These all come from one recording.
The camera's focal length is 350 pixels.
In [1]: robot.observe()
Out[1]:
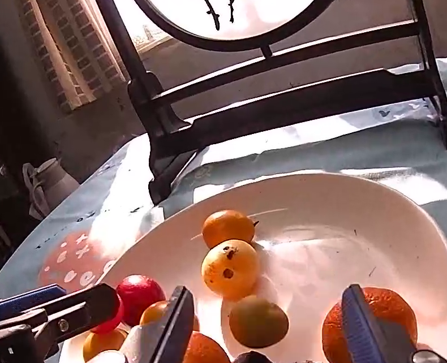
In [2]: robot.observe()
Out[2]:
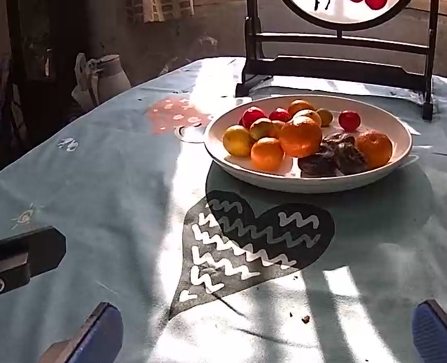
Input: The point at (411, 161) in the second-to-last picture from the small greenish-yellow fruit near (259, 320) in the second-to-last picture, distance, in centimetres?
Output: Around 21.0 cm.
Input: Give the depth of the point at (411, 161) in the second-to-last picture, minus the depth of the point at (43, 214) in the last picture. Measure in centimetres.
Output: -10.6 cm.
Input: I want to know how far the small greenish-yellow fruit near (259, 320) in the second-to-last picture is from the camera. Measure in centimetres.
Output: Around 16.4 cm.
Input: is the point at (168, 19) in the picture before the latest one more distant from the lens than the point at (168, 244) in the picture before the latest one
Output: Yes.
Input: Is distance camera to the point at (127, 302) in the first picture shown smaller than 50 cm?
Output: Yes.
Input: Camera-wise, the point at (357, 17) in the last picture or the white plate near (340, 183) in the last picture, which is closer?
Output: The white plate near (340, 183) in the last picture.
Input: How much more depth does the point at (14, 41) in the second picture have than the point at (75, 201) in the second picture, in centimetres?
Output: Around 125.4 cm.
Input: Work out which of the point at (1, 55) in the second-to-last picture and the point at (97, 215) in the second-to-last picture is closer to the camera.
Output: The point at (97, 215) in the second-to-last picture.
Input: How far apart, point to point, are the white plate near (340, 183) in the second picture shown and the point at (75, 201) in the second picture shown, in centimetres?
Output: Around 30.4 cm.
